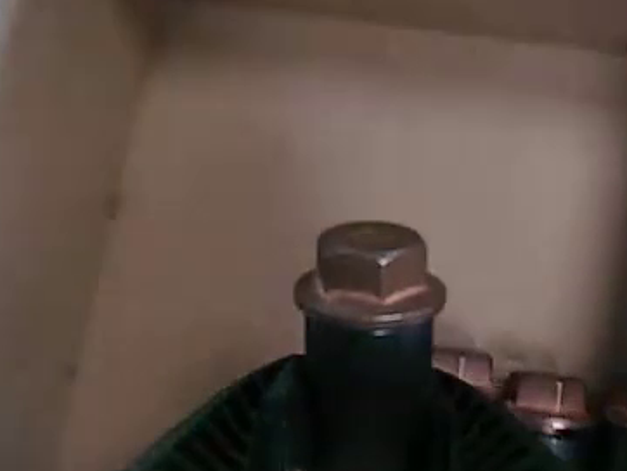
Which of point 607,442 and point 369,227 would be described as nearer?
point 369,227

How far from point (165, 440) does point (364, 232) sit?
0.136ft

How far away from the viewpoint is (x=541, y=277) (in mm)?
169

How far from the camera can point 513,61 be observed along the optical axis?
17.8cm

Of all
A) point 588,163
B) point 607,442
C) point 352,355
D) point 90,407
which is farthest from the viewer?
point 90,407

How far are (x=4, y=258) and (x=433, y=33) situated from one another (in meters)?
0.106

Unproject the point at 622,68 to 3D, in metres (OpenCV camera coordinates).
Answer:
(0.069, -0.037, 0.171)

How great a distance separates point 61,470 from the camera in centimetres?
19.2

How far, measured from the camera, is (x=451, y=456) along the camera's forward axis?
0.106 m

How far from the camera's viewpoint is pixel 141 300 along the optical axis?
0.195 m

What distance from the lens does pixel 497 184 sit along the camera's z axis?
17.5 cm

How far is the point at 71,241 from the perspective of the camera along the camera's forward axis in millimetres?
184

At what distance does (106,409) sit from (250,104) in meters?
0.082

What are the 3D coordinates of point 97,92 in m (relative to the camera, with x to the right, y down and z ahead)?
(-0.048, -0.032, 0.183)

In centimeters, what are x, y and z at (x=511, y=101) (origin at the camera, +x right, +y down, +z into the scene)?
(4.5, -3.1, 17.7)

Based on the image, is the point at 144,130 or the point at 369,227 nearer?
the point at 369,227

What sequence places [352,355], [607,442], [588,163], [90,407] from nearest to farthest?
[352,355] → [607,442] → [588,163] → [90,407]

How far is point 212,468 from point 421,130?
0.104 metres

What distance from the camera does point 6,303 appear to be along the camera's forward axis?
16.6 cm

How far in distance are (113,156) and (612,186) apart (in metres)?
0.116

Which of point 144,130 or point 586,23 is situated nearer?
point 586,23

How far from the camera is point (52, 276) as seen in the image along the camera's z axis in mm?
179

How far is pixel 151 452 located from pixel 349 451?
0.032 m
